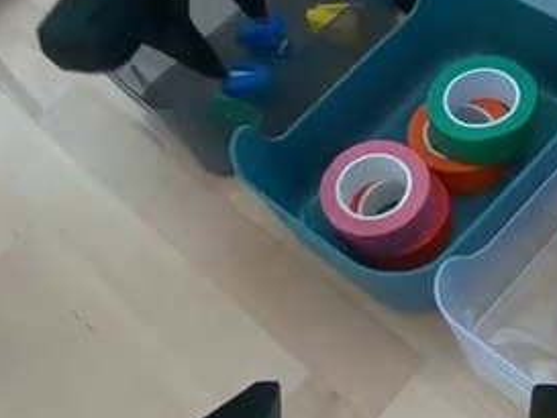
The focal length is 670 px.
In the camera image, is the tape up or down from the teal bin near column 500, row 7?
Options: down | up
down
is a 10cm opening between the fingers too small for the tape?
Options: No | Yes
No
